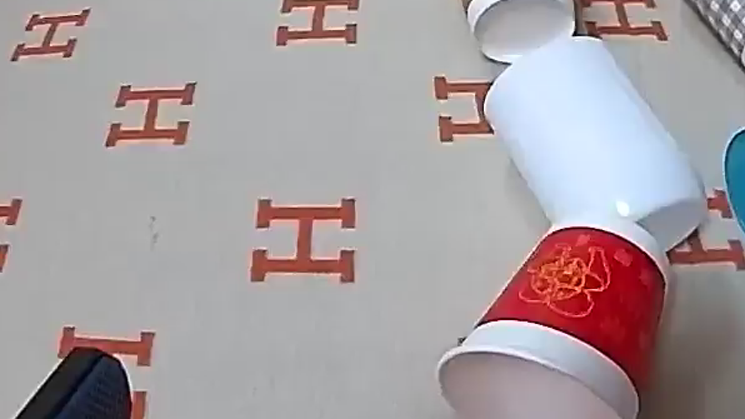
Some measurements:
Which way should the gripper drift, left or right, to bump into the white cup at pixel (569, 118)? right
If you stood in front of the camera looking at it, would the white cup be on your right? no
